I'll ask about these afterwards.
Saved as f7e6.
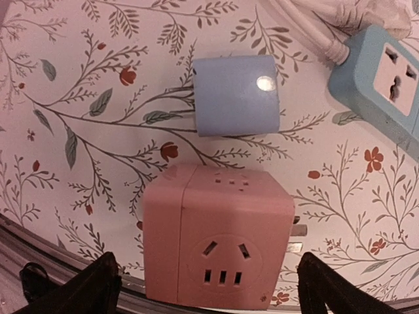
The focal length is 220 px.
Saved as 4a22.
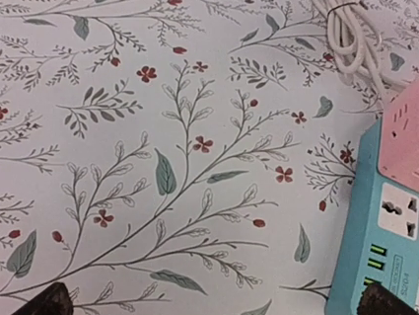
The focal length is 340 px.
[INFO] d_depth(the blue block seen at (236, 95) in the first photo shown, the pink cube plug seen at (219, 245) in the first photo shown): 0.02 meters
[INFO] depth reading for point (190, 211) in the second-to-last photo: 0.08 meters
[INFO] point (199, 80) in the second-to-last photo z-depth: 0.10 meters
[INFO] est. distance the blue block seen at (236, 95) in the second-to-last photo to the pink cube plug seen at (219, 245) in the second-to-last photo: 0.07 meters
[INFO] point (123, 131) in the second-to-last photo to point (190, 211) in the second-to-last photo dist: 0.08 meters
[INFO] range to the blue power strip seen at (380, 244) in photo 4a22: 0.19 meters
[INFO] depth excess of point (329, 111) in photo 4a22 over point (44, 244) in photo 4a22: 0.08 meters
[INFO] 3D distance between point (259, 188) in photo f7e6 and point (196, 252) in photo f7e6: 0.04 meters
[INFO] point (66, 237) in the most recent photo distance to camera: 0.20 meters
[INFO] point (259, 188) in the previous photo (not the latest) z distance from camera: 0.09 meters
